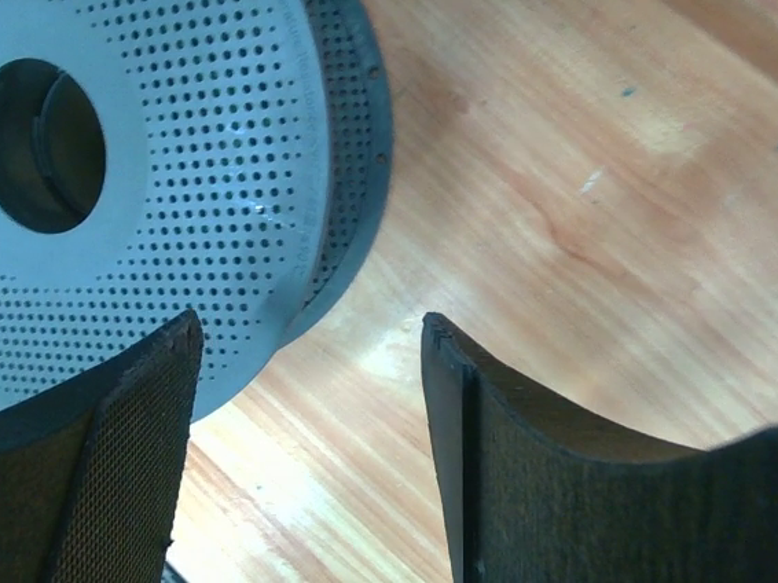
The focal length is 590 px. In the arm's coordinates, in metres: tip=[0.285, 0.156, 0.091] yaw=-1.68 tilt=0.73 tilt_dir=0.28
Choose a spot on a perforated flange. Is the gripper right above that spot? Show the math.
Perforated flange: at (4, 29)
Where the gripper would land: (389, 261)
Error right in the picture ≈ -0.105 m
Error up in the picture ≈ 0.079 m
Picture right, in the arm's axes = (cos(yaw), sin(yaw)) = (cos(-1.68), sin(-1.68)) = (-0.109, -0.994)
Picture up, in the arm's axes = (-sin(yaw), cos(yaw)) = (0.994, -0.109)
Move = error right × picture right + error up × picture up = -0.105 × (-0.109, -0.994) + 0.079 × (0.994, -0.109) = (0.090, 0.096) m
Target = tip + move = (0.285, 0.156) + (0.090, 0.096) = (0.375, 0.252) m
Distance to move = √(0.090² + 0.096²) = 0.132 m
Lined up (within 0.02 m)? 0.132 ≥ 0.02, so no
